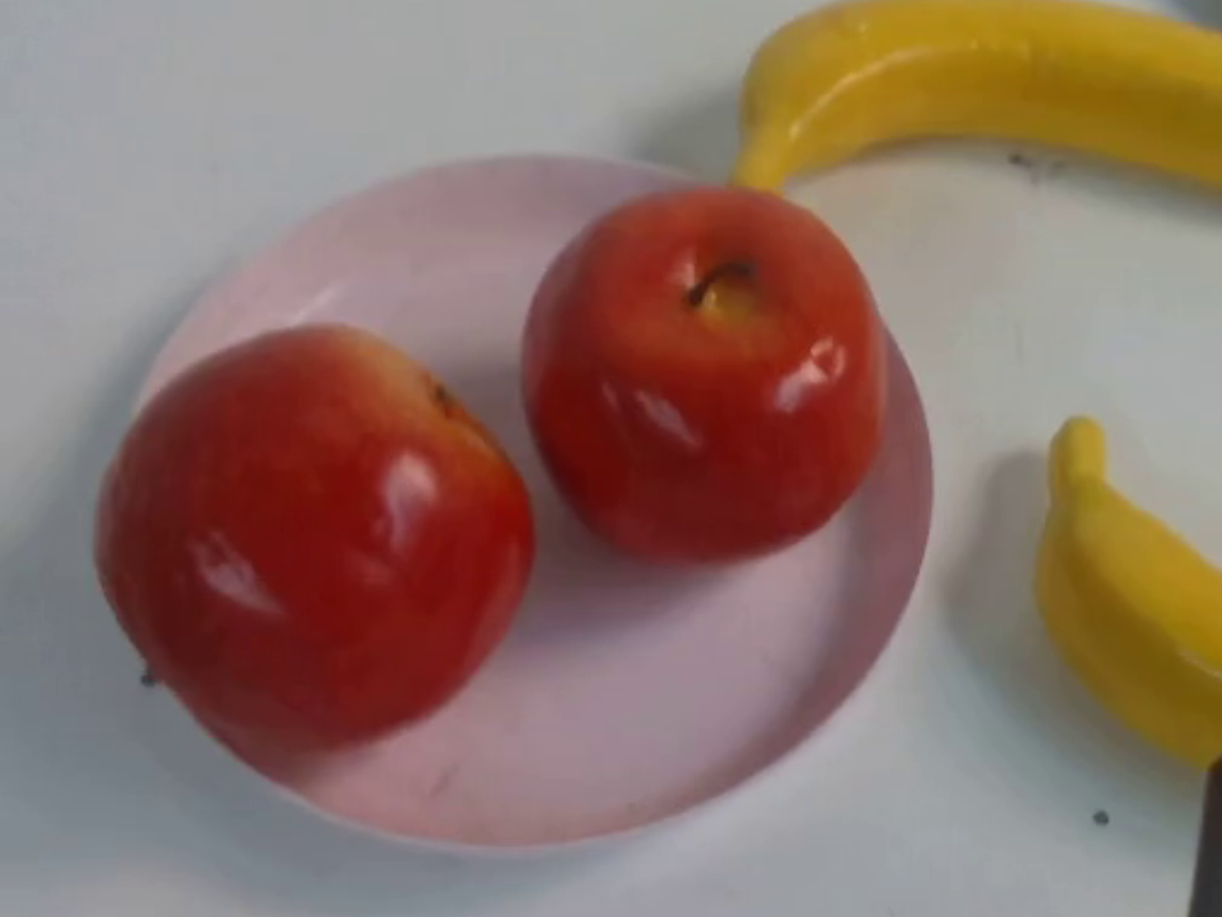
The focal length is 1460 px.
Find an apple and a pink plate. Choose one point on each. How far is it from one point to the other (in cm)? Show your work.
Apple: at (707, 339), depth ~ 28.3 cm
Pink plate: at (642, 690), depth ~ 32.8 cm
Difference in the image plane ~ 7.4 cm
Depth difference = 32.8 - 28.3 = 4.5 cm
Straight-line distance = sqrt(difference in the image plane**2 + depth difference**2) = sqrt(7.4**2 + 4.5**2) = 8.7 cm
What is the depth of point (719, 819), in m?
0.316
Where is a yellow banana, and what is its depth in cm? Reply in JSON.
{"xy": [1165, 93], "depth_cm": 38.8}
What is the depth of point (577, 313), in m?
0.291
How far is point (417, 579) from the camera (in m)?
0.266
